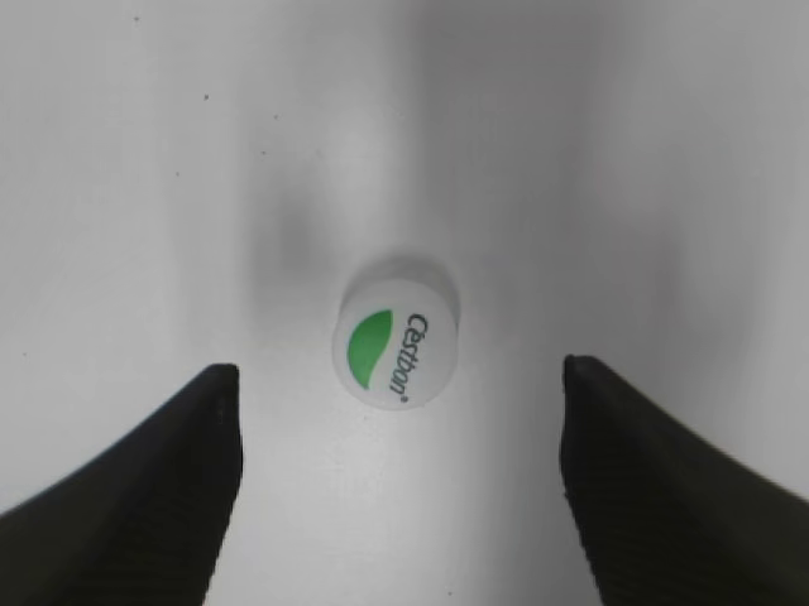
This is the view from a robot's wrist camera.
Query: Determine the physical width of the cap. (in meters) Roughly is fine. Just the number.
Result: 0.03
